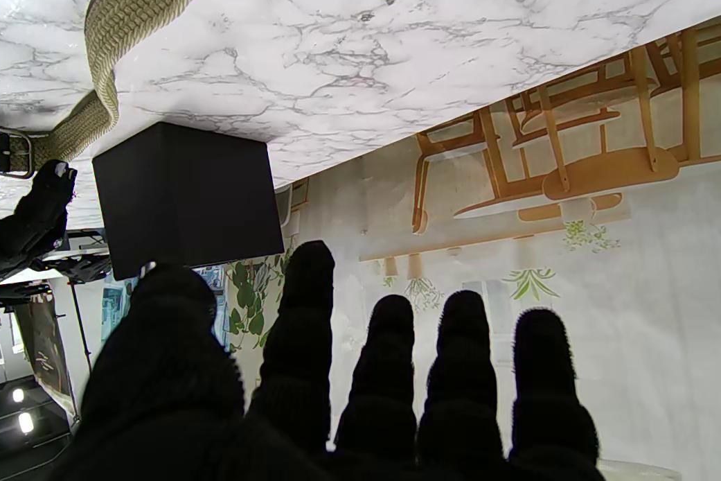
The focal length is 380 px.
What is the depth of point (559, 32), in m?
0.325
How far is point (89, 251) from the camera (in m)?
1.528
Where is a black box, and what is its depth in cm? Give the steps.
Location: (185, 178)
Edge pixels: (174, 125), (198, 266)
Span in the image = sqrt((198 - 174)**2 + (266 - 125)**2) = 143 px
Real span ~ 14.6 cm
Distance = focal length * real span / span in the image = 380 * 14.6 / 143 = 38.8 cm
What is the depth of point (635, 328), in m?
0.552
